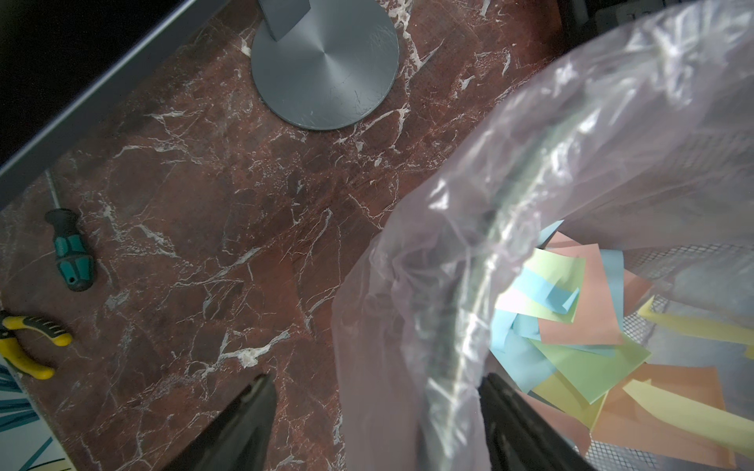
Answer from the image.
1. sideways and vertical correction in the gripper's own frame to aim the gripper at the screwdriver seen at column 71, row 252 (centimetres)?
Left: 36 centimetres, then down: 7 centimetres
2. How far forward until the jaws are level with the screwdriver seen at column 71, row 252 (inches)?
~8 inches
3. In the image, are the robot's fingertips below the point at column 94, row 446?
No
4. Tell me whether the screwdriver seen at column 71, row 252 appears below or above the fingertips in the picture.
Above
